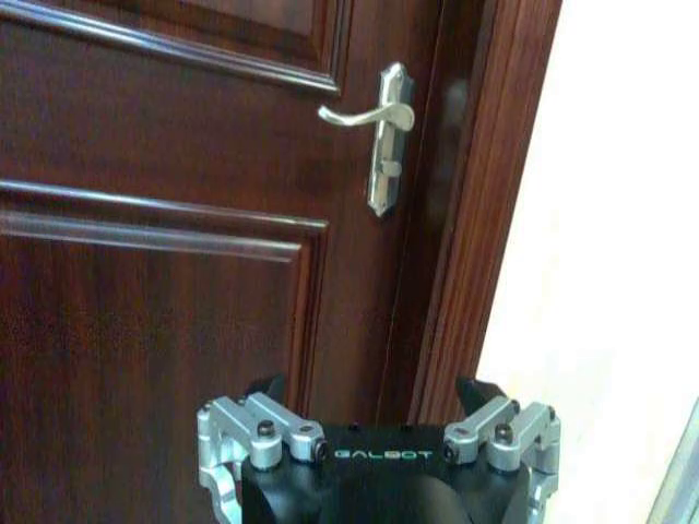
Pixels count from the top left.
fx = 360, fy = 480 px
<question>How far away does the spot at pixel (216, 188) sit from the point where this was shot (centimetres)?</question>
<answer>45.6 centimetres</answer>
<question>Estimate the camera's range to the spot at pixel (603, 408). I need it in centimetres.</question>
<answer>60.3 centimetres</answer>
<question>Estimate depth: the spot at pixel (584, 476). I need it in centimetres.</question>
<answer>63.9 centimetres</answer>
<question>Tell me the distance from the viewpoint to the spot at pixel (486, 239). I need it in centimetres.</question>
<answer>43.0 centimetres</answer>
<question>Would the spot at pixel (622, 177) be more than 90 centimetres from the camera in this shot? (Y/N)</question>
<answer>N</answer>
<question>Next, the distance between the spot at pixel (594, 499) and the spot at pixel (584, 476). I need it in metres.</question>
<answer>0.062 metres</answer>
